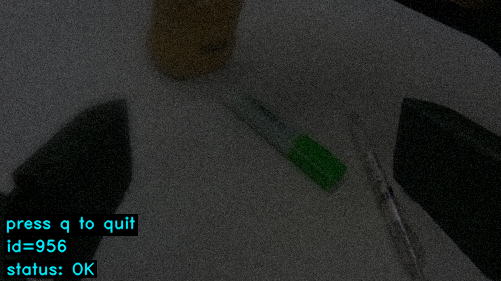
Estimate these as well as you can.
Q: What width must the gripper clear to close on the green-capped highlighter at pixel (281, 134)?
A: 2.1 cm
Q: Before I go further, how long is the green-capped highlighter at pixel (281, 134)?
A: 12.1 cm
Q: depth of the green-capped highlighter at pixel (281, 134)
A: 27.0 cm
